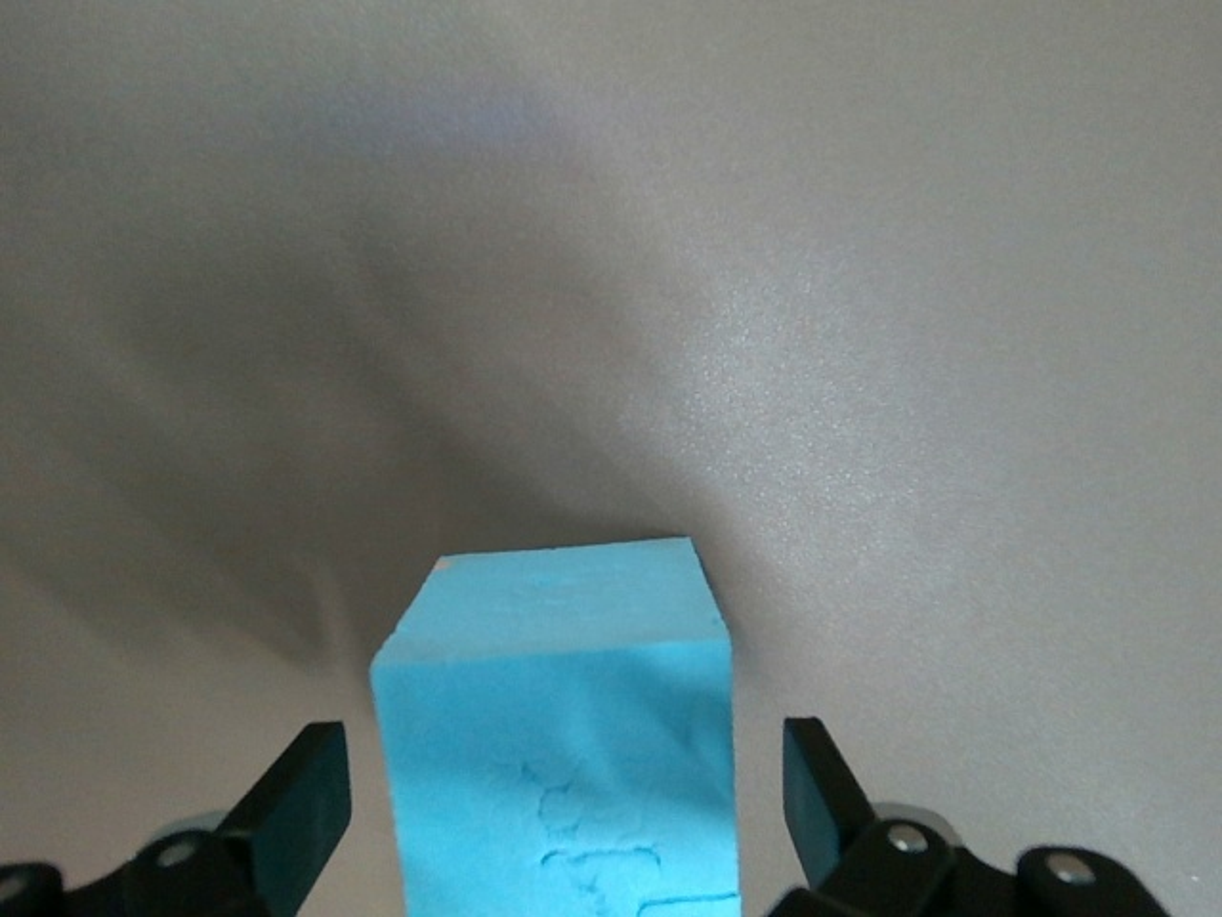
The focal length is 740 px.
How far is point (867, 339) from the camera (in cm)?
17.1
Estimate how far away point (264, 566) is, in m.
0.176
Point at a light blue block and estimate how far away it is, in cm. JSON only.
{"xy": [554, 682], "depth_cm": 12.3}
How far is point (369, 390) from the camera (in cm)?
16.9
